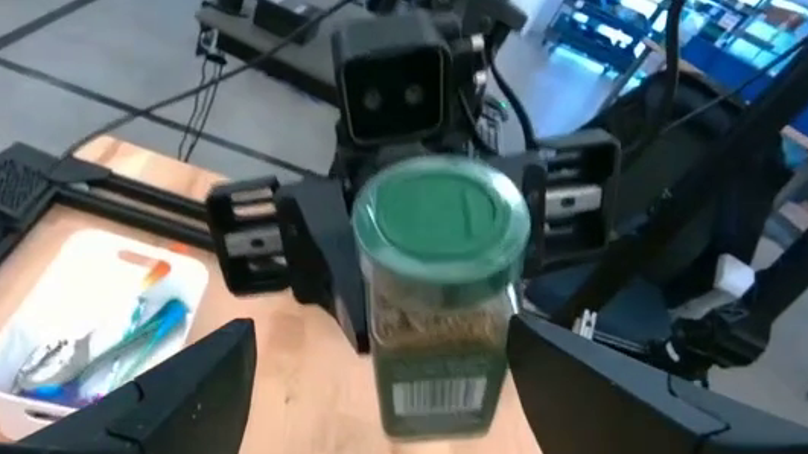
### How far is the green lid at pixel (440, 215) from me, looking through this camera, in centimeters?
12.6

### What would it take, sideways and vertically, for the arm to point at the green lid at pixel (440, 215), in centimeters? Count right and up as positive.
[+1.7, +1.9]

